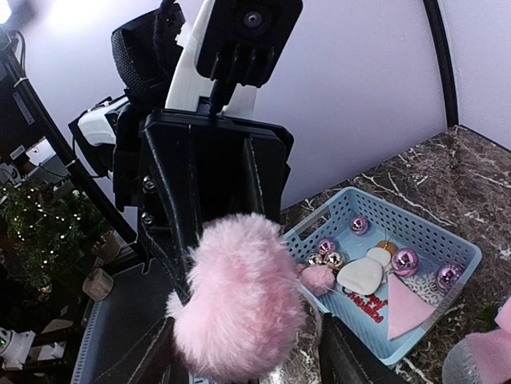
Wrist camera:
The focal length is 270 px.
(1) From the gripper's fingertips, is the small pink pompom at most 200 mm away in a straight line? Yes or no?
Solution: no
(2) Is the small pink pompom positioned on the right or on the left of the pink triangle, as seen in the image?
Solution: left
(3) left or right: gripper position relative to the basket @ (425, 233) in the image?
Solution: left
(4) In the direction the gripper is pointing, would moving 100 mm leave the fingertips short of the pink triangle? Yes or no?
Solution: yes
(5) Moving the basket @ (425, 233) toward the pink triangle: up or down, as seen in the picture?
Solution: down
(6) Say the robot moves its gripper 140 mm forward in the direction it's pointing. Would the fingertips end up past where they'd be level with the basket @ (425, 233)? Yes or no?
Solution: no
